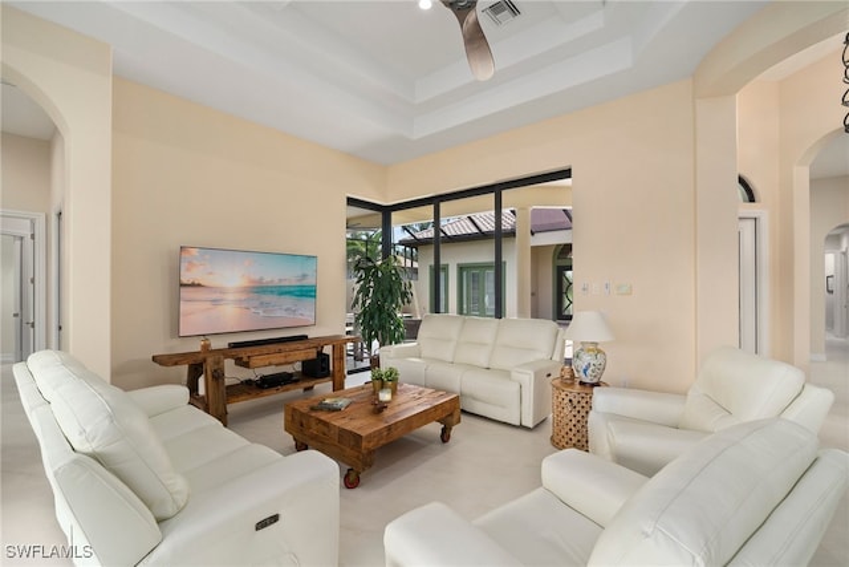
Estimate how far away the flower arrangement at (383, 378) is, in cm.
300.2
